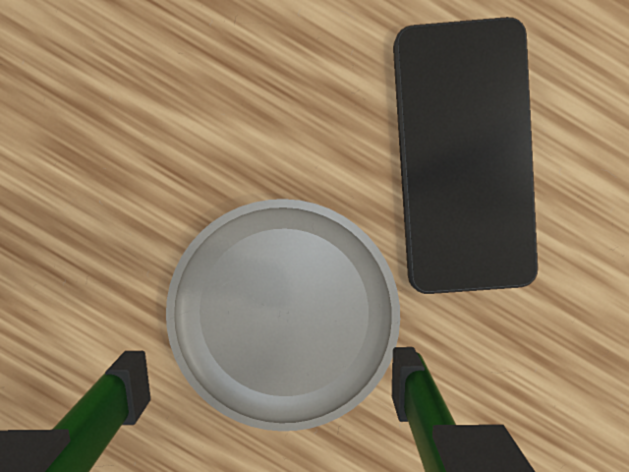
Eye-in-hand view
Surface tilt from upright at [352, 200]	90°
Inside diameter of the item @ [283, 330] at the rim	0.127 m
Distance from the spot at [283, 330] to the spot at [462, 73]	0.182 m
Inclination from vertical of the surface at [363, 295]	88°
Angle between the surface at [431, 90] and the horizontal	0°
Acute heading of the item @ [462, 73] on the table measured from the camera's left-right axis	86°
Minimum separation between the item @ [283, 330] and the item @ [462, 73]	0.010 m
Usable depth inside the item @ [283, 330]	0.008 m
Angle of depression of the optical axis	87°
